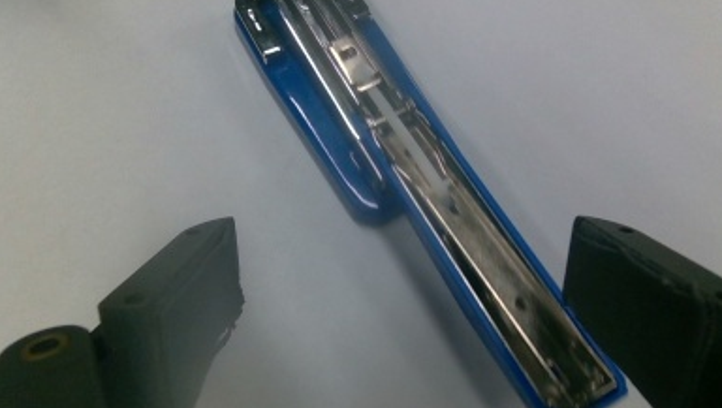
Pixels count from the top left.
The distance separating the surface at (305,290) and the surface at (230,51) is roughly 0.122 meters.
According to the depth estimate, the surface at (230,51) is 0.197 meters from the camera.
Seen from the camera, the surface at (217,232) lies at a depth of 0.087 meters.
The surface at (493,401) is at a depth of 0.133 meters.
